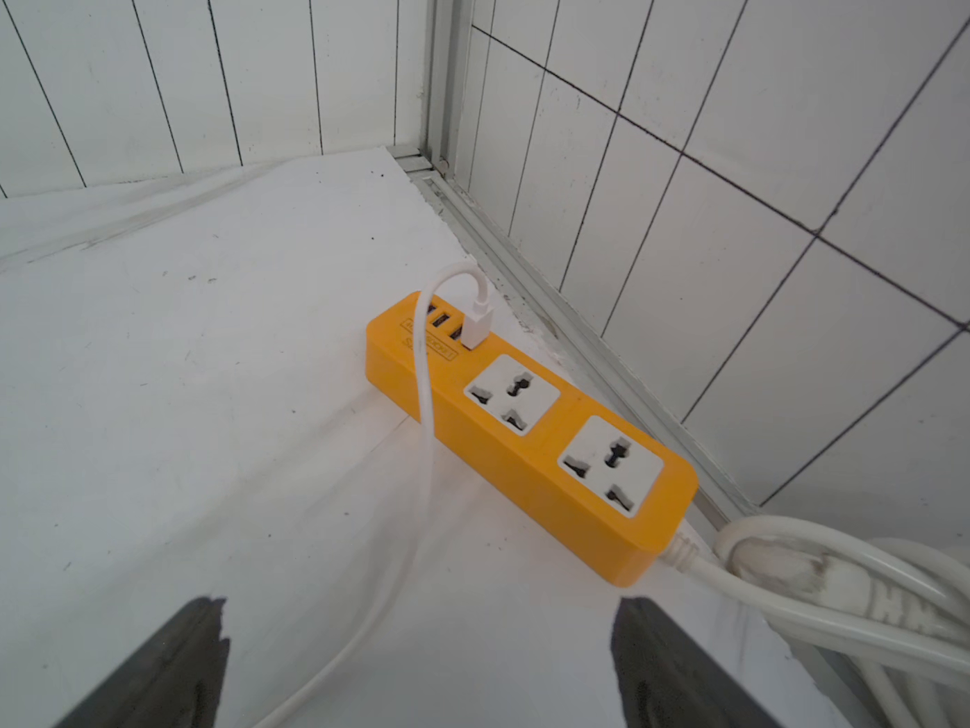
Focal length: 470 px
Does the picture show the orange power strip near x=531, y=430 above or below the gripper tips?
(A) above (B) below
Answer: (A)
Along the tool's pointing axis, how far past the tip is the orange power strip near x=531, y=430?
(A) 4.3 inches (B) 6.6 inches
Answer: (A)
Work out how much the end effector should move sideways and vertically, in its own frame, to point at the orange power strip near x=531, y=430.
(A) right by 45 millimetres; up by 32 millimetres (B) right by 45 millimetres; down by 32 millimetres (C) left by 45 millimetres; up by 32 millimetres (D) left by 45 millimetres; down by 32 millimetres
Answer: (B)
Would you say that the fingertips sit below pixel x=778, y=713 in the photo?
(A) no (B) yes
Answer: (A)
